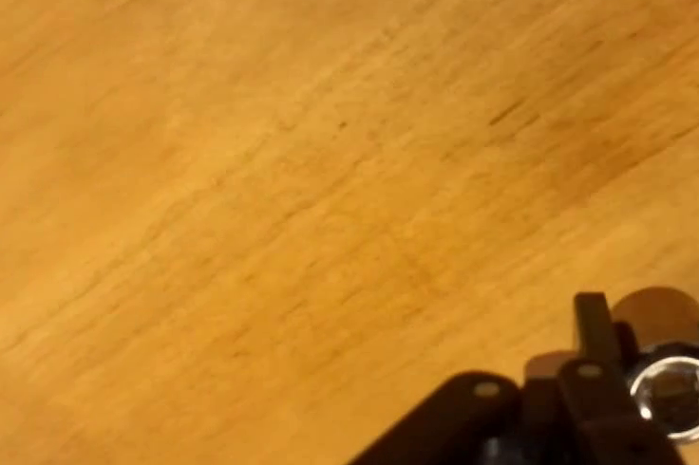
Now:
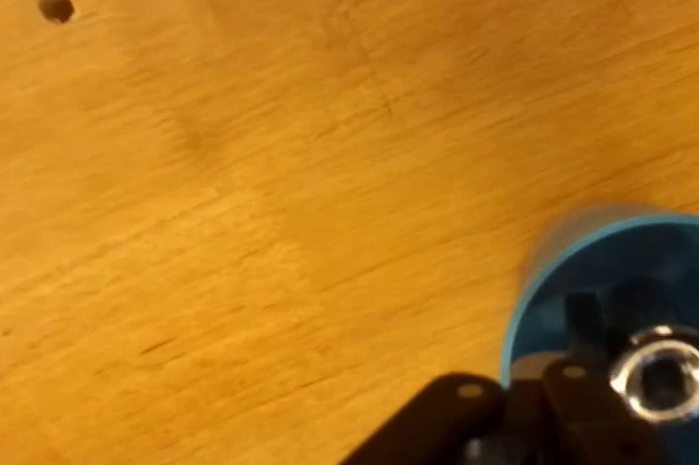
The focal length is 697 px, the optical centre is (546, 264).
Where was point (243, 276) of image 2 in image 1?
[589, 7]
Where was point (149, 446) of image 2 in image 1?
[504, 244]
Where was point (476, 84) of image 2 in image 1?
out of view
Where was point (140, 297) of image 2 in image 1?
[472, 60]
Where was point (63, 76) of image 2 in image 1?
out of view
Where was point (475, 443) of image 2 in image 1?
on the gripper
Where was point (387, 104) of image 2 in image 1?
out of view
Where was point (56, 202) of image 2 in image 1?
out of view
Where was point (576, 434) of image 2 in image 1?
on the gripper
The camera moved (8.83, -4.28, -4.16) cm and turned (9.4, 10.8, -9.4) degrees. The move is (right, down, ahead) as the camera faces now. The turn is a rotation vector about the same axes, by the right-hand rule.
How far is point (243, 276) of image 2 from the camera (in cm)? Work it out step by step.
Same point in image 1: (589, 7)
Lens distortion: small
With the camera's turn undone = (589, 7) rotated by (-9.4, -10.8, 9.4) degrees = (489, 129)
Shift in x = 489 - 243 = 246 px
Pixels from centre = 489 - 546 = -57 px
Depth = (focal length * move right - pixels from centre * move ahead) / shift = (697 * 8.83 - (-57) * (-4.16)) / 246 = (6154.51 - 237.12) / 246 = 5917.39 / 246 = 24.1 cm
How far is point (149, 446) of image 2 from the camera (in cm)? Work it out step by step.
Same point in image 1: (504, 244)
Lens distortion: small
With the camera's turn undone = (504, 244) rotated by (-9.4, -10.8, 9.4) degrees = (363, 342)
Shift in x = 363 - 149 = 214 px
Pixels from centre = 363 - 546 = -183 px
Depth = (focal length * move right - pixels from centre * move ahead) / shift = (697 * 8.83 - (-183) * (-4.16)) / 214 = (6154.51 - 761.28) / 214 = 5393.23 / 214 = 25.2 cm
